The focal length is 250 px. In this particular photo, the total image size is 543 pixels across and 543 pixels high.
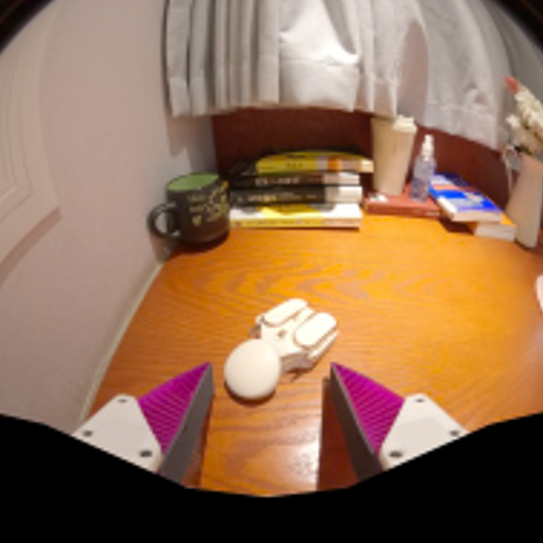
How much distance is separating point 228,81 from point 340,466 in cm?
47.6

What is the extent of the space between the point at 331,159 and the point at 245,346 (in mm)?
350

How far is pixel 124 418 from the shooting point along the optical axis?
0.257 ft

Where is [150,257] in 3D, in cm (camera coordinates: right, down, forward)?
(-16.5, -1.9, 31.6)

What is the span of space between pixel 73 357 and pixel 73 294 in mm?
60

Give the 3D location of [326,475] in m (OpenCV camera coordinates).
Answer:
(0.040, 0.148, 0.132)

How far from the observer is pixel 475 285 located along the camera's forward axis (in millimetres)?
265

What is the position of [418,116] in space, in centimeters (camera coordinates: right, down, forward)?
(30.3, -31.7, 37.3)

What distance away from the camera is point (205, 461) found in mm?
145

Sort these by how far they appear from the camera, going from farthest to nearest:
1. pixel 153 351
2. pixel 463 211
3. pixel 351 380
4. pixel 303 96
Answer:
pixel 463 211
pixel 303 96
pixel 153 351
pixel 351 380

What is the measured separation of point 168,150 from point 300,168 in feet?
0.722

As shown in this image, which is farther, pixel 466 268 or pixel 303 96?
pixel 466 268

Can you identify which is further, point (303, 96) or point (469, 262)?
point (469, 262)

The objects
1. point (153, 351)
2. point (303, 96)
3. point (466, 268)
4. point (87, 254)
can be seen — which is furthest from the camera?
point (466, 268)

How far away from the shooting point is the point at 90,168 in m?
0.182

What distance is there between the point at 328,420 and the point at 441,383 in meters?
0.113

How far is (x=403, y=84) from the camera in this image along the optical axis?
12.12 inches

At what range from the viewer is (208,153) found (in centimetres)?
49.2

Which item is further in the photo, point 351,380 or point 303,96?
point 303,96

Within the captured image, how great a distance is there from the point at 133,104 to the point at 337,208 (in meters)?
0.340

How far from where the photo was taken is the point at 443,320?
231mm

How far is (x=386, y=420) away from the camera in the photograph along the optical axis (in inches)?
3.28

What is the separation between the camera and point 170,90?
277 mm
